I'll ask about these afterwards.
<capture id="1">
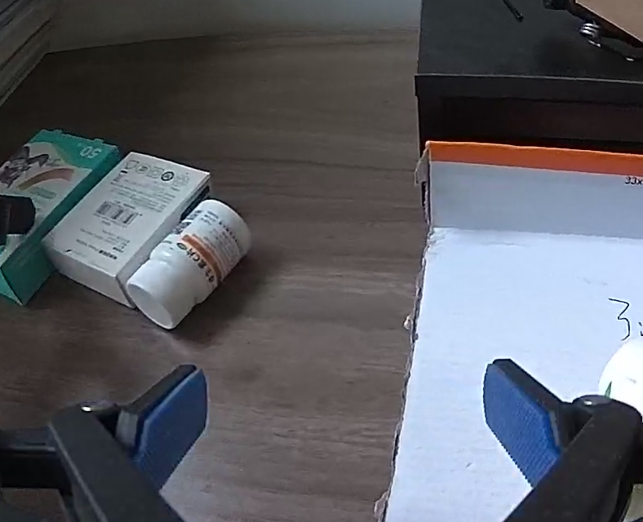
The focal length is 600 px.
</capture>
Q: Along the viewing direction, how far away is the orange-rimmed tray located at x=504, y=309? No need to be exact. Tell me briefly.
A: That's 25 centimetres.
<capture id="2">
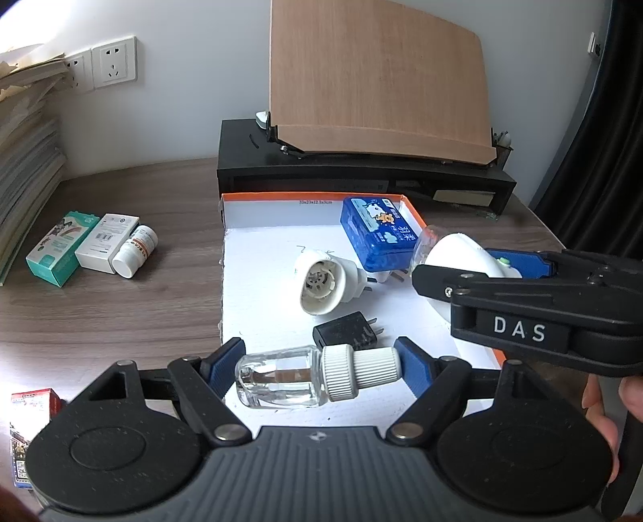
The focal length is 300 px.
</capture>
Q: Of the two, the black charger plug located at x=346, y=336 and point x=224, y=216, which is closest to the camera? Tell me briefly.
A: Going with the black charger plug located at x=346, y=336.
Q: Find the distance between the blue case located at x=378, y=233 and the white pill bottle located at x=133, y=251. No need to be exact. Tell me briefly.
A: About 26 centimetres.
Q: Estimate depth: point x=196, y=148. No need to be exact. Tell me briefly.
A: It's 49 centimetres away.
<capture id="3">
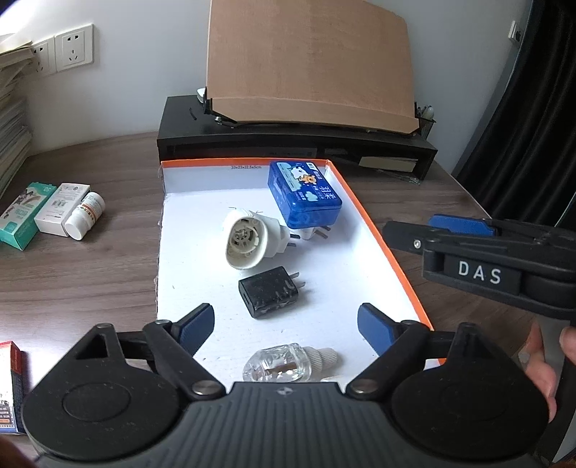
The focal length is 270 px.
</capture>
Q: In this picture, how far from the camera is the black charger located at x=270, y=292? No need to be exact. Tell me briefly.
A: Close to 24 centimetres.
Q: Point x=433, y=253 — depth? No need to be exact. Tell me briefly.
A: About 11 centimetres from the camera.
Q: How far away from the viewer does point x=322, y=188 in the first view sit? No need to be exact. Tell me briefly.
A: About 33 centimetres from the camera.
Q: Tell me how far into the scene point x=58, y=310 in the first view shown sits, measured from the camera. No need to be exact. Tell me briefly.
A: It's roughly 29 centimetres from the lens.
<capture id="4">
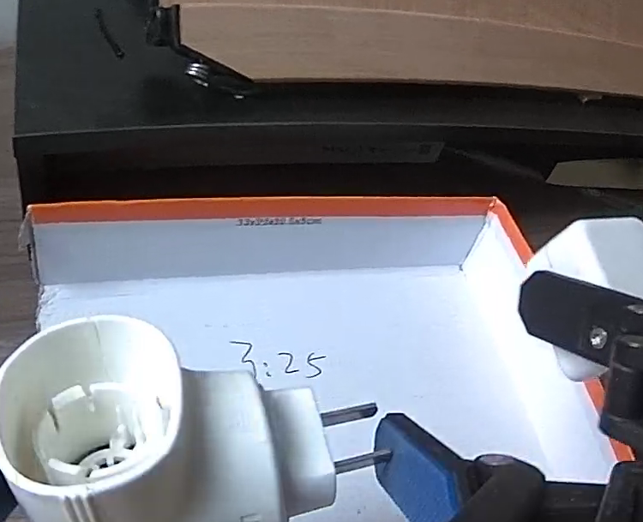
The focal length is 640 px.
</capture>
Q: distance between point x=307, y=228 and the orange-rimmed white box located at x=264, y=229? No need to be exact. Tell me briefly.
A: Around 2 centimetres, point to point.
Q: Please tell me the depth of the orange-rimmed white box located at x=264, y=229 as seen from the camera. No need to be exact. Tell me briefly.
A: 29 centimetres or so.
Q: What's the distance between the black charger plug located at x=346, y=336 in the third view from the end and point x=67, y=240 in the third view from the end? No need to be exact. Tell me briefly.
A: Around 34 centimetres, point to point.
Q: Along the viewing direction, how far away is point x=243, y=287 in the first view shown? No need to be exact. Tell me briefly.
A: Maybe 29 centimetres.
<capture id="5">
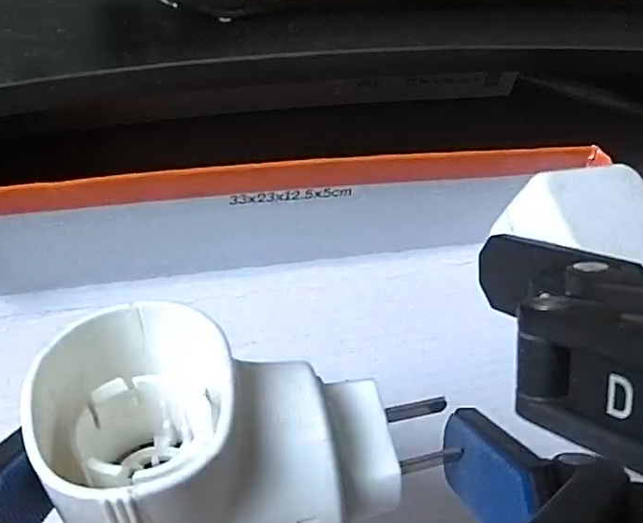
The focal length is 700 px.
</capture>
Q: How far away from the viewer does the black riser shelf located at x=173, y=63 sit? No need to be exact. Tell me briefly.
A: Somewhere near 19 centimetres.
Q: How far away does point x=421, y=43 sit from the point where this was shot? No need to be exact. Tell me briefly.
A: Roughly 22 centimetres.
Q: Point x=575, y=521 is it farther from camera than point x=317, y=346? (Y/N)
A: N
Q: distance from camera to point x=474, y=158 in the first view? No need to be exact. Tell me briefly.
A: The depth is 26 centimetres.
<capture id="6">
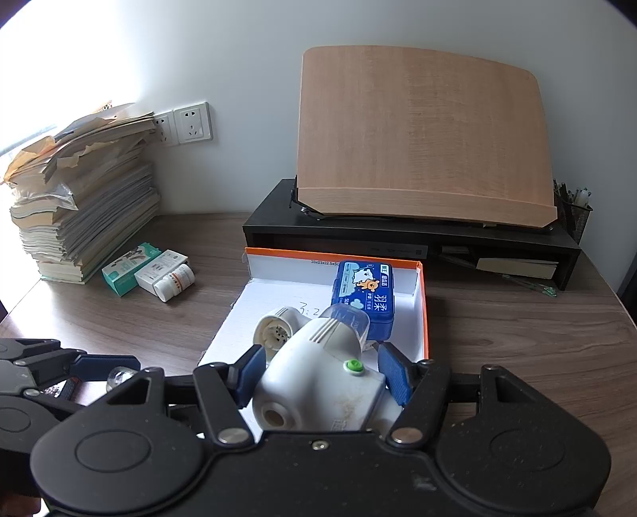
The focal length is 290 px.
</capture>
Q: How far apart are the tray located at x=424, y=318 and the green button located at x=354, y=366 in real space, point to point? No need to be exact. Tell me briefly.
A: Looks like 18 centimetres.
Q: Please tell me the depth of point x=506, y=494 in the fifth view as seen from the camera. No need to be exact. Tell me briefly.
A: The depth is 12 centimetres.
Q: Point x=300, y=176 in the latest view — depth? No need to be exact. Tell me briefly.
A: I'd estimate 40 centimetres.
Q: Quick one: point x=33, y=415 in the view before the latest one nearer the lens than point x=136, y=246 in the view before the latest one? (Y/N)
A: Y
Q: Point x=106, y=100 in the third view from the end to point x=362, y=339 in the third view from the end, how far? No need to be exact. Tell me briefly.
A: About 16 centimetres apart.
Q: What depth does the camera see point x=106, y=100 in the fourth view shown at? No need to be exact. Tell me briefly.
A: Maybe 26 centimetres.
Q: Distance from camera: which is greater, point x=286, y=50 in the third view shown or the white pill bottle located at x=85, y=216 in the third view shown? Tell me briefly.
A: point x=286, y=50 in the third view shown
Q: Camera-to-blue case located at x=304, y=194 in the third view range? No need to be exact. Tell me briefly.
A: It's about 28 centimetres away.
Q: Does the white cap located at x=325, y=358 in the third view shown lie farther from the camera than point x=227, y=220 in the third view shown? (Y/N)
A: N
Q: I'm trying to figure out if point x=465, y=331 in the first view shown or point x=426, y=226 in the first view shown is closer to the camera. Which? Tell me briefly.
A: Point x=465, y=331 in the first view shown, I think.
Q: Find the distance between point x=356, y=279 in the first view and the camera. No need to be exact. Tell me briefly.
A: It's about 28 centimetres away.
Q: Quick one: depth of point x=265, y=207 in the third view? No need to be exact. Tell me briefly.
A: I'd estimate 35 centimetres.
